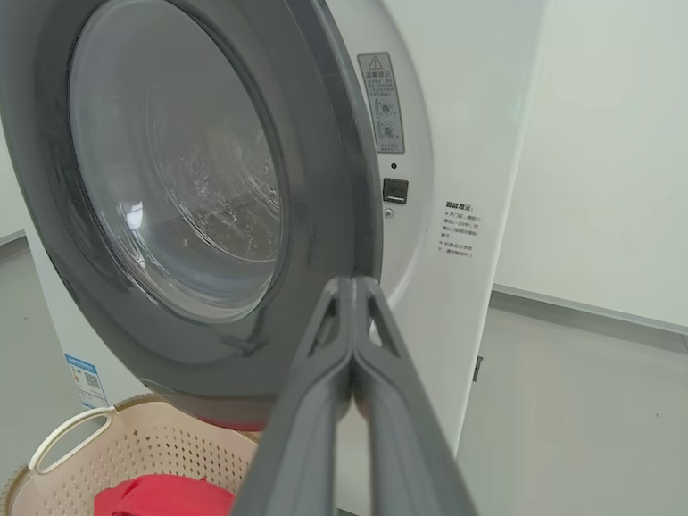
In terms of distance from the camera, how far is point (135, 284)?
47.6cm

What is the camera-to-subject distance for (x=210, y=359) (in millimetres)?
425

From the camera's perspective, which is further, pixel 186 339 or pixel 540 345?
pixel 540 345

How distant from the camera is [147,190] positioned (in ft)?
1.588

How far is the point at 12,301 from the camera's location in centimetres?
96.8

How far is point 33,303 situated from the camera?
3.163 feet

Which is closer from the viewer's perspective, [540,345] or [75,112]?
[75,112]

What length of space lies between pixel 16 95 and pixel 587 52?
2.740 feet

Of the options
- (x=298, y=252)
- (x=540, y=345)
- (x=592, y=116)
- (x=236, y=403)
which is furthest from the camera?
(x=540, y=345)

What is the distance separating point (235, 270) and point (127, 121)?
0.191 m

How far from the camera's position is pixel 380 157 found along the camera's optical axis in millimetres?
357

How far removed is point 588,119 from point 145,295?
786mm

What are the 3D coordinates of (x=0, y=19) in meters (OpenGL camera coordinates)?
(-0.321, 0.223, -0.388)

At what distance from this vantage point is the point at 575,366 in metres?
0.870

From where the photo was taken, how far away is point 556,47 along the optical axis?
766 mm

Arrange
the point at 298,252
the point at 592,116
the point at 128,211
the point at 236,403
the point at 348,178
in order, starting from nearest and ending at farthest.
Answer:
the point at 348,178 → the point at 298,252 → the point at 236,403 → the point at 128,211 → the point at 592,116

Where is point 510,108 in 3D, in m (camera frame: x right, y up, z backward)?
(0.111, 0.100, -0.295)

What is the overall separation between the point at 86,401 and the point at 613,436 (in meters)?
0.836

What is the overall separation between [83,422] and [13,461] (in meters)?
0.228

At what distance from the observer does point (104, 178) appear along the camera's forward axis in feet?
1.542

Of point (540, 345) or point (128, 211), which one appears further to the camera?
point (540, 345)

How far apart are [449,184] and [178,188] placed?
11.72 inches

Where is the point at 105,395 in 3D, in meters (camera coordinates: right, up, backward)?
(-0.348, -0.202, -0.634)
